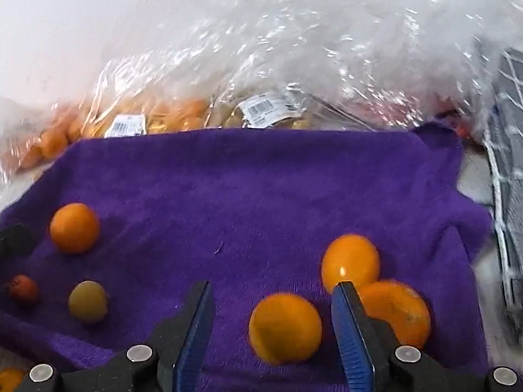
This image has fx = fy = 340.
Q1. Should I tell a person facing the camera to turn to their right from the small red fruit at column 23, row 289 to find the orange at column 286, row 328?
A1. no

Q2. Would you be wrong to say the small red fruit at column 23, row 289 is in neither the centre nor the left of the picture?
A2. yes

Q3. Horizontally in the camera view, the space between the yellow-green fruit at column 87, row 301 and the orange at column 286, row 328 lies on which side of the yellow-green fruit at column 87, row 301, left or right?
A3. right

